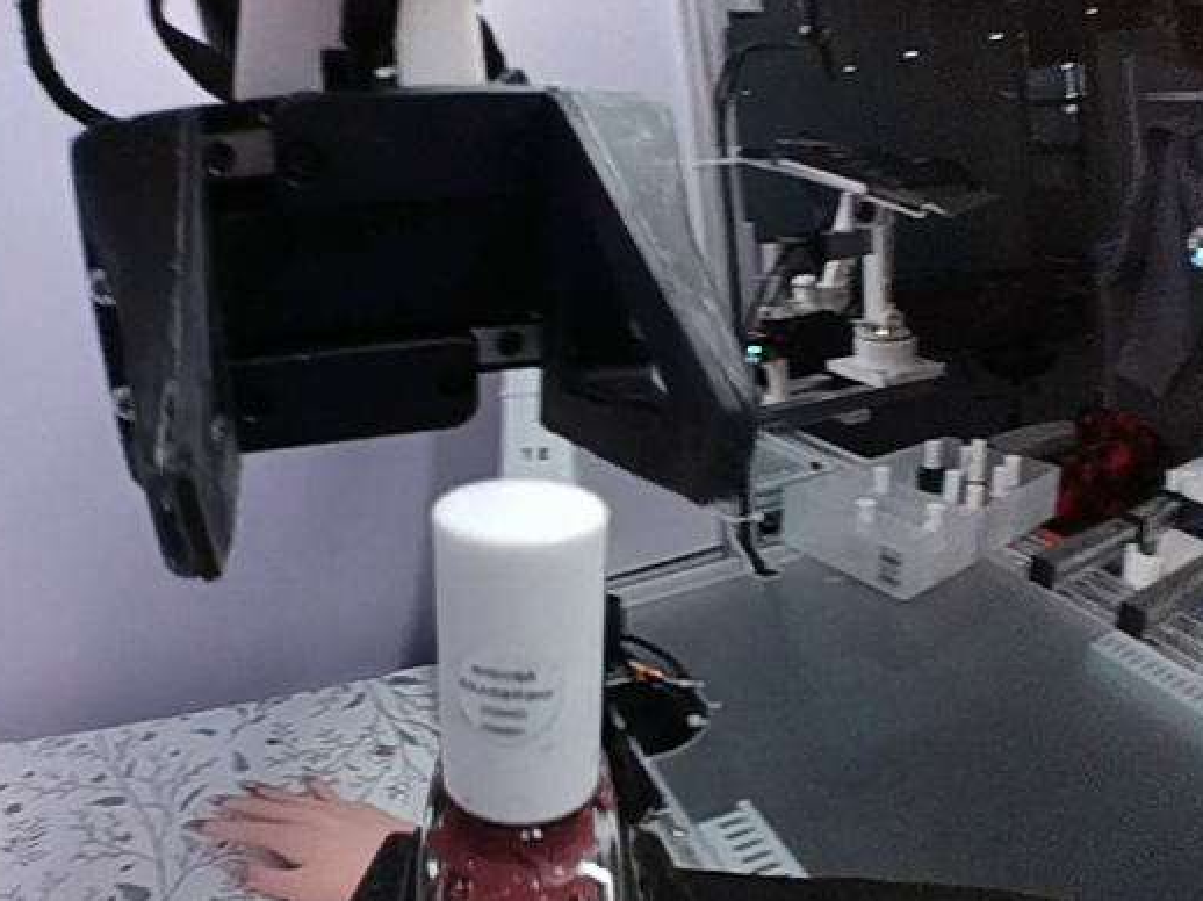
(1) Estimate the smooth white cylindrical cap near (521, 544)'s real width, not how big it looks in the image. Report lengths in centimetres. Reply in plain English.
Solution: It's about 1.5 centimeters across.
(2) How far would I have to move to get from the bottle near (521, 846) to the smooth white cylindrical cap near (521, 544) in a straight line? Report lengths in centimetres. Reply in plain English.
Solution: They're about 3.1 centimeters apart.
(3) how far away is the smooth white cylindrical cap near (521, 544) from the camera in this shot
Report lengths in centimetres. Reply in plain English.
Solution: Its depth is about 6.3 centimeters.
